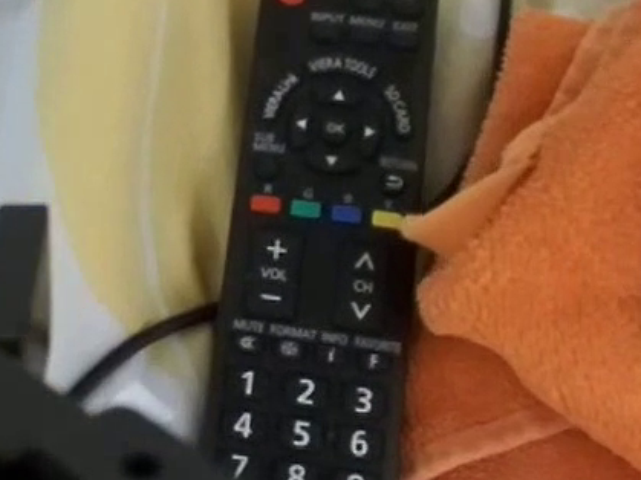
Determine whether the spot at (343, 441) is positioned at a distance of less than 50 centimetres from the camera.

Yes.

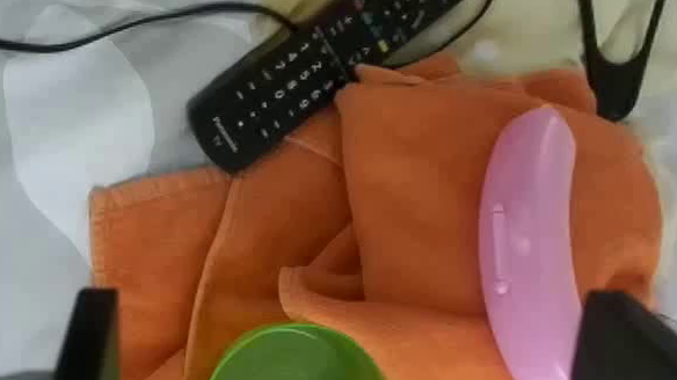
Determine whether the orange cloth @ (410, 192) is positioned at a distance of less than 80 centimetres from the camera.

Yes.

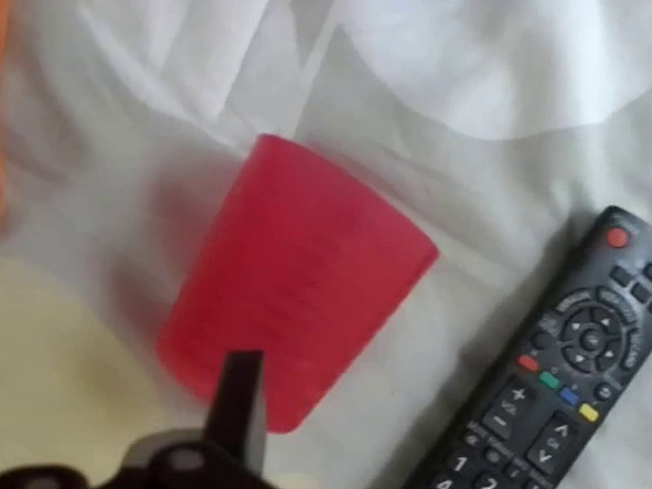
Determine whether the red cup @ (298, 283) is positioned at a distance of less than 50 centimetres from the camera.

Yes.

